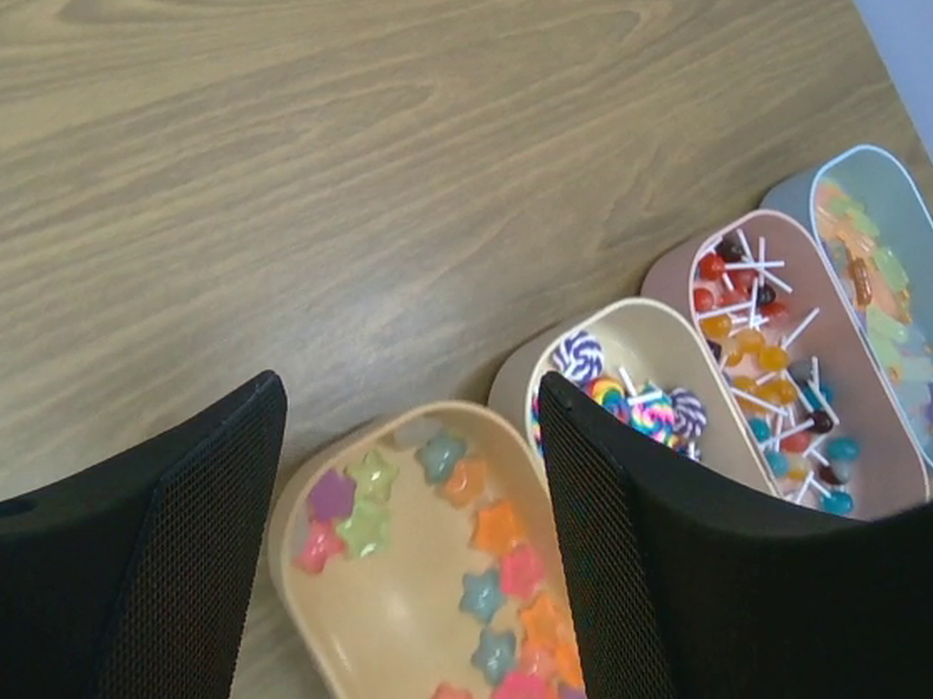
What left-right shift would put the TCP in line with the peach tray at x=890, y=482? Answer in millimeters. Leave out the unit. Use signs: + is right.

251

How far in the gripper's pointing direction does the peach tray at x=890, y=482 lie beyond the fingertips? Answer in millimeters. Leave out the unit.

69

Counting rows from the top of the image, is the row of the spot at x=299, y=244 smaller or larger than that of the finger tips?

smaller

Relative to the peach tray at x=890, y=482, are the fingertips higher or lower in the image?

higher

